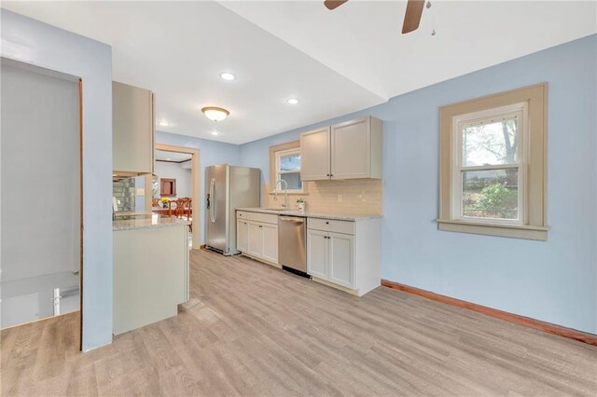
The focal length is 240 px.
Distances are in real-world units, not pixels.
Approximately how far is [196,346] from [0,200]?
2095mm

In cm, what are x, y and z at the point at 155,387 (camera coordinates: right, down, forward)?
(-88, 116, 150)

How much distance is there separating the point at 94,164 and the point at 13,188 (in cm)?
101

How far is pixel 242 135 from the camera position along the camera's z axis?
16.8ft

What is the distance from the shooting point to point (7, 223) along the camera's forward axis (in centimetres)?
213

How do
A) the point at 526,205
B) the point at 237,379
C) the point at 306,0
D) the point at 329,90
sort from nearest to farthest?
the point at 237,379 → the point at 306,0 → the point at 526,205 → the point at 329,90

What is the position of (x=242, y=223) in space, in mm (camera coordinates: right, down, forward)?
(-1097, 481, 4734)

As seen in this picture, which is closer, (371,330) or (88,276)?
(88,276)

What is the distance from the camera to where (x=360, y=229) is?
2.97 meters

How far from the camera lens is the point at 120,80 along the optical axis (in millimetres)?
2639

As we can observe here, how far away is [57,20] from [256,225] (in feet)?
10.9

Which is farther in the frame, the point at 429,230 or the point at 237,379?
the point at 429,230

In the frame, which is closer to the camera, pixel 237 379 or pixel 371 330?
pixel 237 379

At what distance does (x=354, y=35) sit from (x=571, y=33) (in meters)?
1.77

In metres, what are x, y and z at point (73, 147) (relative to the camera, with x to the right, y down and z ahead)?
(-2.19, -0.50, 2.37)

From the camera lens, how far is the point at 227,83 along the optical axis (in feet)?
8.83

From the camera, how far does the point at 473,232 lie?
2.58 m

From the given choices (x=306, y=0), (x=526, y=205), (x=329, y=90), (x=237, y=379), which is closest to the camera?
(x=237, y=379)

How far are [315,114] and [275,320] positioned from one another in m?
2.92

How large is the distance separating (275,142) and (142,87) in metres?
2.65

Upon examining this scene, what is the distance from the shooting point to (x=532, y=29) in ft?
6.84

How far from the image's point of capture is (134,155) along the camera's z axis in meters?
2.29

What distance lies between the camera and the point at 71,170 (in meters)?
2.38
